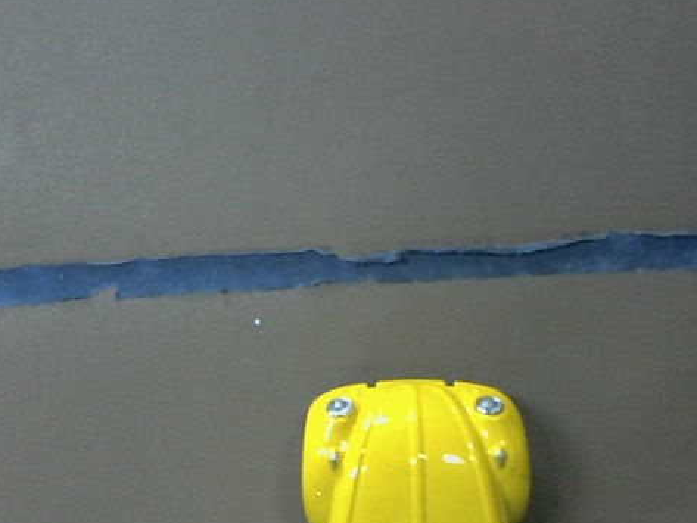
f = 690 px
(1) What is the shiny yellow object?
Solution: It looks like the front of a toy car.
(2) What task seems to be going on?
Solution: Unclear, perhaps moving a toy car.
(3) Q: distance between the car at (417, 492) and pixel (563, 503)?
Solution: 51 millimetres
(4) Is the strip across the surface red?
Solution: No, it's blue.
